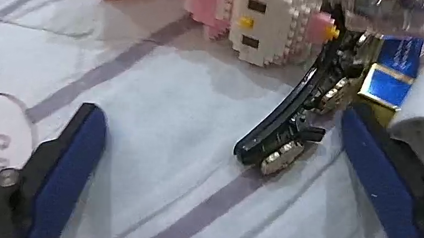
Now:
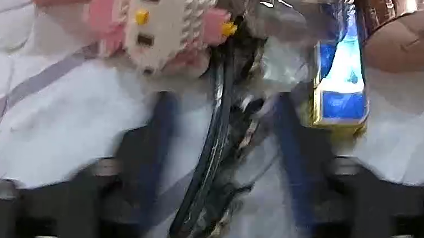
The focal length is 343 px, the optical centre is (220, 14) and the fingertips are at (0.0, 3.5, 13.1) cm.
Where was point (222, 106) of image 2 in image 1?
[300, 93]
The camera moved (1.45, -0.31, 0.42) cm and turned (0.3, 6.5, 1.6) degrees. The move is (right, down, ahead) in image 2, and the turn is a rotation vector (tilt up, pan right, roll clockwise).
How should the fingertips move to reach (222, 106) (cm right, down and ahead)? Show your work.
In image 1: (300, 93)
Lens distortion: small
Without the rotation = (300, 93) rotated by (-0.3, -6.5, -1.6) degrees = (262, 92)
Shift in x = 262 - 222 = 40 px
Pixels from centre = 262 - 220 = 42 px
Depth = (focal length × move right - pixels from centre × move ahead) / shift = (343 × 1.45 - 42 × 0.42) / 40 = (497.35 - 17.64) / 40 = 479.71 / 40 = 12.0 cm
Right of the camera = (x - centre x) × depth / focal length = (222 - 220) × 12.0 / 343 = 0.1 cm
Down from the camera = (y - centre y) × depth / focal length = (106 - 14) × 12.0 / 343 = 3.2 cm
Offset = (right, down, depth) - fingertips = (0.1, 3.2, 12.0) - (0.0, 3.5, 13.1) = (0.1, -0.3, -1.1) cm
Would closing now pinch that exact spot? yes
